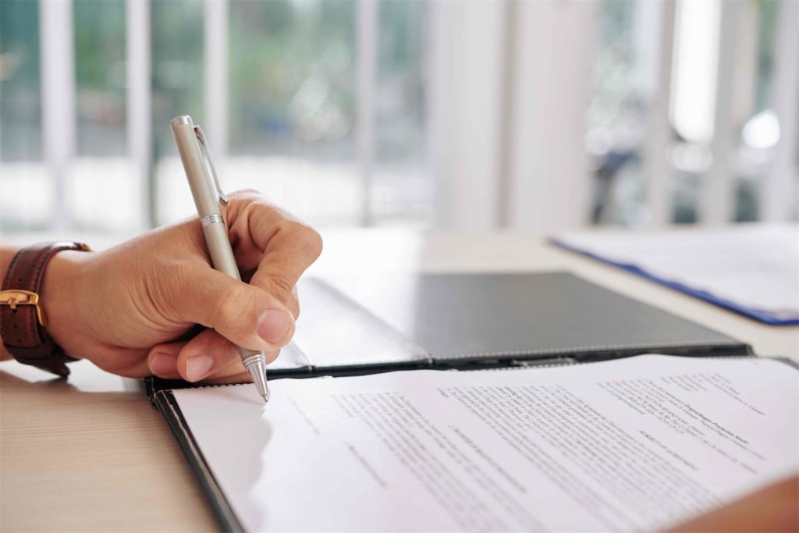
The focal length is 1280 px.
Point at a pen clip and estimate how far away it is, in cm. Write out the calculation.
Location: (209, 163)
Endpoints: (196, 126), (225, 204)
Size in the image = sqrt((225 - 196)**2 + (204 - 126)**2) = 83 px
Real size ~ 3.8 cm
Distance = focal length * real size / size in the image = 1280 * 3.8 / 83 = 58.6 cm
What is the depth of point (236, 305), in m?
0.524
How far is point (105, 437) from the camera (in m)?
0.510
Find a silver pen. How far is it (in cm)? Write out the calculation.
Location: (214, 221)
Endpoints: (183, 118), (264, 400)
Size in the image = sqrt((264 - 183)**2 + (400 - 118)**2) = 293 px
Real size ~ 12.9 cm
Distance = focal length * real size / size in the image = 1280 * 12.9 / 293 = 56.4 cm
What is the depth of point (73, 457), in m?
0.491
